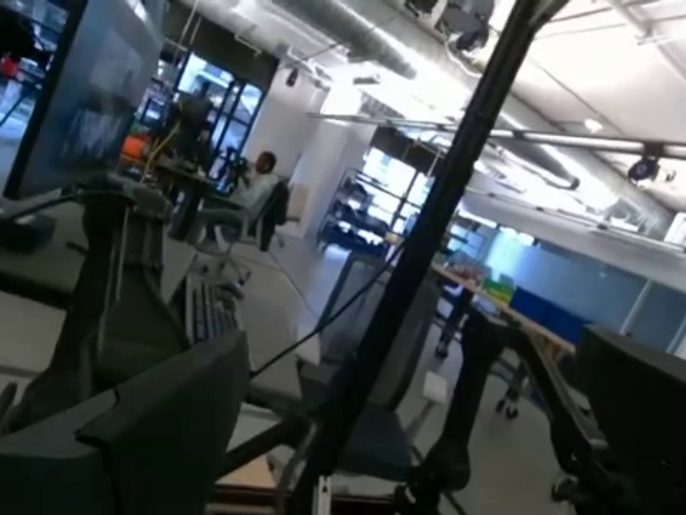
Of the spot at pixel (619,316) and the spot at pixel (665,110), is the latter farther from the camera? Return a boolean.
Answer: False
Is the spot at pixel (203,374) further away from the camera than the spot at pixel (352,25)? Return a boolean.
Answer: False
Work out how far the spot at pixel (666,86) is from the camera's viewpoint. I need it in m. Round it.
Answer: 3.2 metres.
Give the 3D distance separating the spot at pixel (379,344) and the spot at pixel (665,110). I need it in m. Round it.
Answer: 4.0 metres.
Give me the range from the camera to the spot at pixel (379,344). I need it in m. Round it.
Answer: 0.7 metres.
